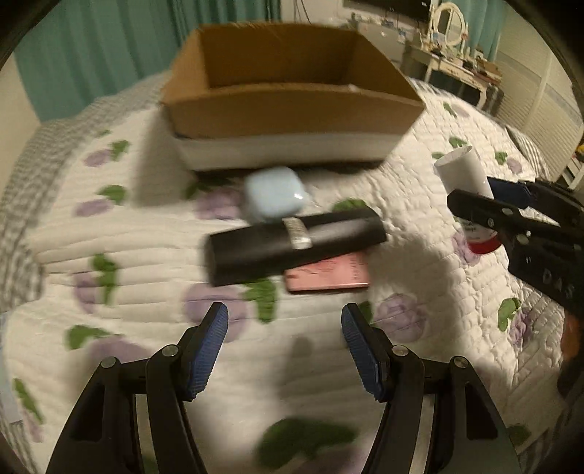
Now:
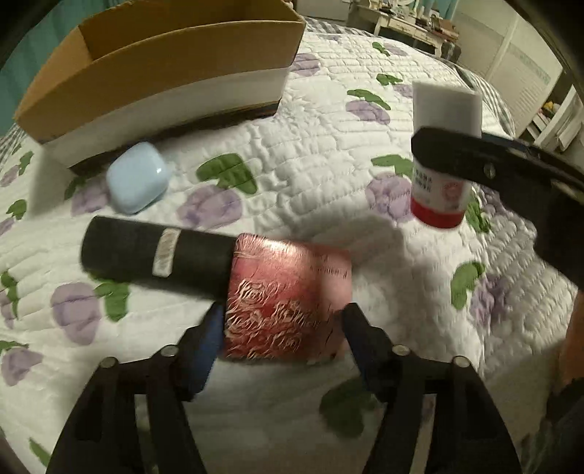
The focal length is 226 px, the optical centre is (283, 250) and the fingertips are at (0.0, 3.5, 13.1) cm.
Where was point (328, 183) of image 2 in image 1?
[429, 231]
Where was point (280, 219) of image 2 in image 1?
[396, 255]
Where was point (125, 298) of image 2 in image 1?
[273, 304]
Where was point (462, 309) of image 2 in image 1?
[504, 331]
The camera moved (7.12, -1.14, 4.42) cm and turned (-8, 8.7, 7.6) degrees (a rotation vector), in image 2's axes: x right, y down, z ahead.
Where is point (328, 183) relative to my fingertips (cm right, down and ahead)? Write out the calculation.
Same point in image 1: (429, 231)
Lens distortion: too large to triangulate
Depth ~ 15.1 cm
Right of the camera ~ 3.2 cm
Down from the camera ~ -4.7 cm
From the fingertips = (right, down, depth) - fingertips = (3.2, -4.7, 15.1) - (0.0, 3.5, 13.1) = (3.2, -8.2, 2.0) cm
If I closed now, would that point be between the fingertips? no
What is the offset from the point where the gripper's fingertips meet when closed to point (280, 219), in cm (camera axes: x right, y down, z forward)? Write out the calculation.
Same point in image 1: (396, 255)
Lens distortion: too large to triangulate
Depth ~ 14.6 cm
Right of the camera = (x - centre x) * depth / focal length = (280 - 283) * 14.6 / 226 = -0.2 cm
Down from the camera = (y - centre y) * depth / focal length = (219 - 250) * 14.6 / 226 = -2.0 cm
From the fingertips = (right, down, depth) - fingertips = (-0.2, -2.0, 14.6) - (0.0, 3.5, 13.1) = (-0.2, -5.5, 1.5) cm
If I closed now, would that point be between the fingertips? no
